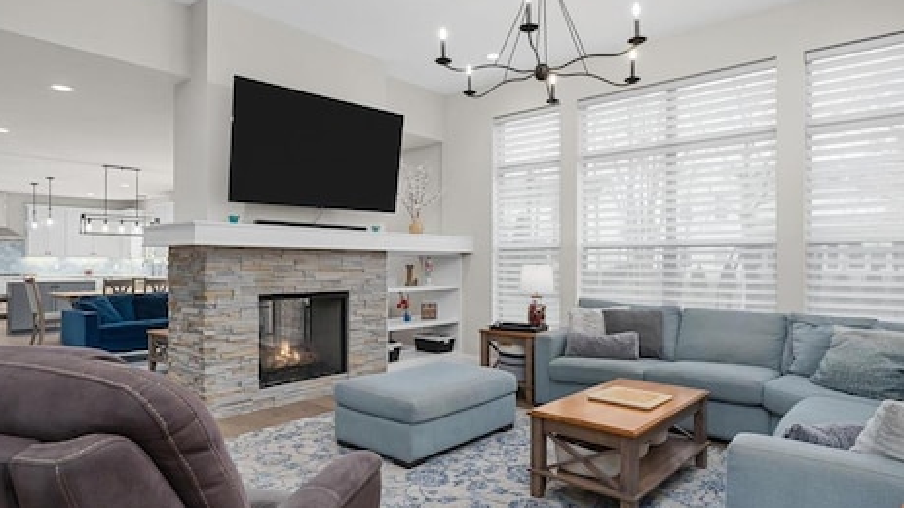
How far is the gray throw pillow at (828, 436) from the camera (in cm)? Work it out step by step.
Endpoints: (783, 435), (858, 436)
Real size ≈ 25.4 cm
Apparent size = √((858 - 783)² + (436 - 435)²) = 75 px
Focal length ≈ 570 px
Distance = focal length × real size / apparent size = 570 × 25.4 / 75 = 193.0 cm
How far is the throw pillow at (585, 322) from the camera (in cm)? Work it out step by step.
Endpoints: (569, 320), (605, 321)
Real size ≈ 28.9 cm
Apparent size = √((605 - 569)² + (321 - 320)²) = 36 px
Distance = focal length × real size / apparent size = 570 × 28.9 / 36 = 457.6 cm
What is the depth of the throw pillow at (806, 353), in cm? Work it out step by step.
Endpoints: (808, 323), (808, 377)
Real size ≈ 35.4 cm
Apparent size = 377 - 323 = 54 px
Distance = focal length × real size / apparent size = 570 × 35.4 / 54 = 373.7 cm
